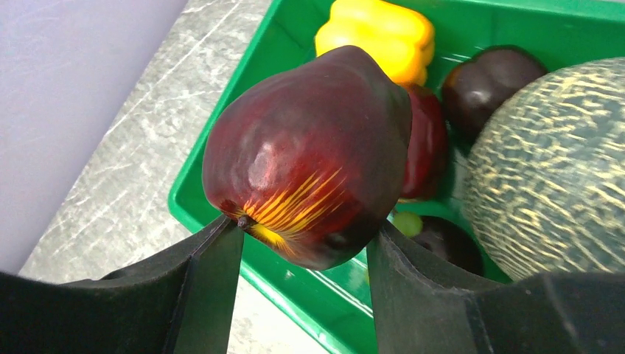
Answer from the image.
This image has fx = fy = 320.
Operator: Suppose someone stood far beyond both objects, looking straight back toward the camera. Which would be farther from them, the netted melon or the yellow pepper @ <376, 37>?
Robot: the netted melon
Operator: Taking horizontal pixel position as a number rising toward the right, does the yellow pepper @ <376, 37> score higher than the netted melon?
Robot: no
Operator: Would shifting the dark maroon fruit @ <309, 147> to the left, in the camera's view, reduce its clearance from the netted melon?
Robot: no
